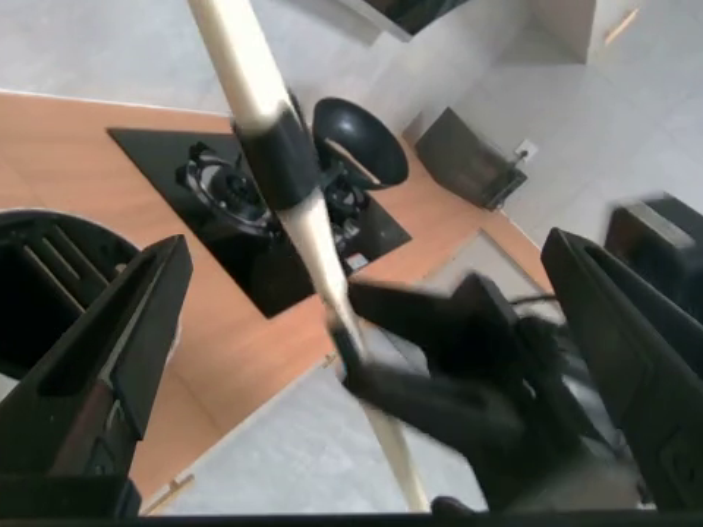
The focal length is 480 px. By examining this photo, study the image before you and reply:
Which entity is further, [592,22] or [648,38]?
[648,38]

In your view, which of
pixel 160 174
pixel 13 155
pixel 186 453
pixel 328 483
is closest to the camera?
pixel 186 453

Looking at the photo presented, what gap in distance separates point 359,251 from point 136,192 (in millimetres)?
474

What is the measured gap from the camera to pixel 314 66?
111.6 centimetres

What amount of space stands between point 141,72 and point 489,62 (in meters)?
1.553

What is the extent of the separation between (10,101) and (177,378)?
0.466 meters

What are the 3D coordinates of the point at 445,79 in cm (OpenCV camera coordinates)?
(34.5, -68.1, 178.2)

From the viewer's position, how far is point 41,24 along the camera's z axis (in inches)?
23.89

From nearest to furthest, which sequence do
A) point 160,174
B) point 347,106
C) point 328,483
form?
1. point 160,174
2. point 347,106
3. point 328,483

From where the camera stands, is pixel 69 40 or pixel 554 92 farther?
pixel 554 92

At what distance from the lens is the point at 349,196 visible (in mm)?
1030

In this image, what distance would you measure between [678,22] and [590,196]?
638 mm

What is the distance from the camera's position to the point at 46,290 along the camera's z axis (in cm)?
27.7

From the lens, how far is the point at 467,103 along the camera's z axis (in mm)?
2031

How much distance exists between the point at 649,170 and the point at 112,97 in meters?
1.812

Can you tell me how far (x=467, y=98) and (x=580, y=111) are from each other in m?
0.440

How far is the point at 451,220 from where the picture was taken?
5.305ft

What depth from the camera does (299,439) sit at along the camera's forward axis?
1.643 m

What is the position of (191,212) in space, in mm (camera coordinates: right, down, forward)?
(-245, -77, 714)

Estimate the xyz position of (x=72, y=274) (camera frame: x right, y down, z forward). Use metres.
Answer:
(-0.178, 0.007, 0.294)

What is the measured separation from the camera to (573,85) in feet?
6.065

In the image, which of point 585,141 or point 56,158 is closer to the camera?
point 56,158

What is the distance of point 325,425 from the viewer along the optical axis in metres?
1.775
